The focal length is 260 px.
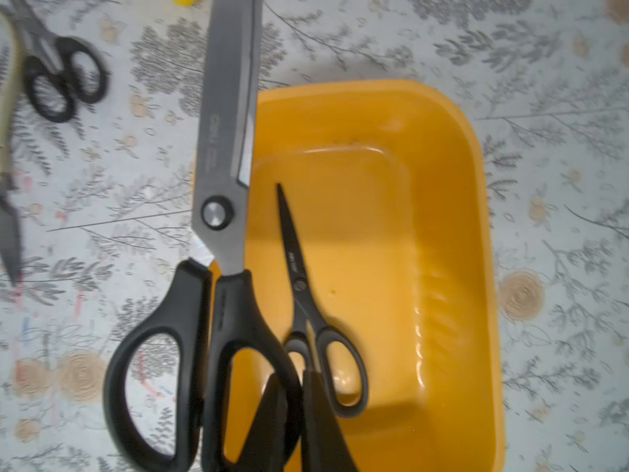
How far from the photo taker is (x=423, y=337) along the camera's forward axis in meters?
0.21

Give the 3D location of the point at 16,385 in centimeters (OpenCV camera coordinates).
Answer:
(-23.3, 10.9, 18.7)

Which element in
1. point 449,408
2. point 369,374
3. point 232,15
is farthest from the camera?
point 369,374

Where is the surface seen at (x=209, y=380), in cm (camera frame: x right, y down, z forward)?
(-3.3, 4.2, 8.1)

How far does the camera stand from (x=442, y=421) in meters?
0.19

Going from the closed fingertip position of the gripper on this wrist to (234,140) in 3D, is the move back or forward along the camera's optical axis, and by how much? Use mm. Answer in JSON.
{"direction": "back", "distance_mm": 17}

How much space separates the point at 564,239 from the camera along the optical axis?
23.5cm

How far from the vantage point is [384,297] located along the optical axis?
8.37 inches

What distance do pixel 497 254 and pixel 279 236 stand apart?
0.585 feet

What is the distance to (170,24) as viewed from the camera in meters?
0.20

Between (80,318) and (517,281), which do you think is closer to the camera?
(80,318)

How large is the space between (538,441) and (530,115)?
9.82 inches

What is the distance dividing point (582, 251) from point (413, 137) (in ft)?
0.58

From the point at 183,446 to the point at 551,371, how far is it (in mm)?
285

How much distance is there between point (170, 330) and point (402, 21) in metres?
0.26

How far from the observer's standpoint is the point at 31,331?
0.618 ft

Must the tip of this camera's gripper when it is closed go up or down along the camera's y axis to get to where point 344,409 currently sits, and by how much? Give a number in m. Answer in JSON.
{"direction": "down", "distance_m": 0.074}

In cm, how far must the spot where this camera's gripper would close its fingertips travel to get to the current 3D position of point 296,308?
10.7

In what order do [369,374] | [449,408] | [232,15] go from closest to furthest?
[232,15], [449,408], [369,374]

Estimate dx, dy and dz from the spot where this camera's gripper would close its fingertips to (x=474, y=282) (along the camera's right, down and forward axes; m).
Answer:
(0.099, -0.025, 0.066)

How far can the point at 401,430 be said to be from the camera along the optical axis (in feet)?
0.69

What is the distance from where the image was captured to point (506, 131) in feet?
0.75

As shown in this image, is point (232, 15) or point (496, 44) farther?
point (496, 44)

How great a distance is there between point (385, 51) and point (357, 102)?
0.307 ft

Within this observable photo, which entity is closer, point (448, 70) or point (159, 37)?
point (159, 37)

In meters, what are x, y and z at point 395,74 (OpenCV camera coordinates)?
(0.064, -0.120, 0.218)

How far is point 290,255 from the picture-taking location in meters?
0.20
